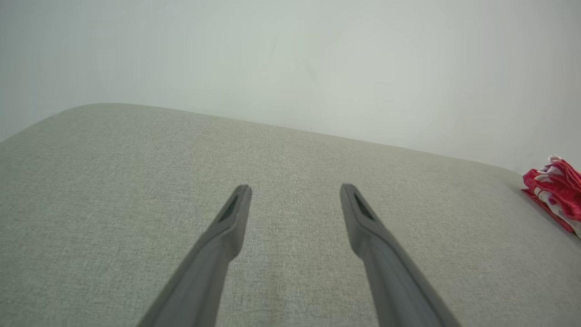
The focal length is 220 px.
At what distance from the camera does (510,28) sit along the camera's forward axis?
0.538 m

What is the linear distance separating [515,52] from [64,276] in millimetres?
950

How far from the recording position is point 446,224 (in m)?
0.258

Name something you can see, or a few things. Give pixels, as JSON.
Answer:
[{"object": "garment", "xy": [556, 193]}]

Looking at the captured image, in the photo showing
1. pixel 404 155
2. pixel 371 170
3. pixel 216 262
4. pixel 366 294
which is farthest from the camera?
pixel 404 155

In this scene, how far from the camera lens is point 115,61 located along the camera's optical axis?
52.3cm

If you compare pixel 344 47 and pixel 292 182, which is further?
pixel 344 47

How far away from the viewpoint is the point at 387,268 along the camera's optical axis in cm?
6.3

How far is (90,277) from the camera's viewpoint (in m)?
0.143

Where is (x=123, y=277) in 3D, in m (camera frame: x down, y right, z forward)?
(0.083, -0.112, 0.148)

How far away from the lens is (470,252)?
229 mm

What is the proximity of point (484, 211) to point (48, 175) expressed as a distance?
52.1 cm

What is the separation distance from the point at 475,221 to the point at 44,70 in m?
0.928

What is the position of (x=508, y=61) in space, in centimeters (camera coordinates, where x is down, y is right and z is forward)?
(-26.2, 60.6, 58.4)

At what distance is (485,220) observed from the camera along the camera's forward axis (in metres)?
0.283

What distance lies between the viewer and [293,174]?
274 mm

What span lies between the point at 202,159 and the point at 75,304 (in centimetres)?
16.9

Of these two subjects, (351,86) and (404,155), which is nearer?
(404,155)
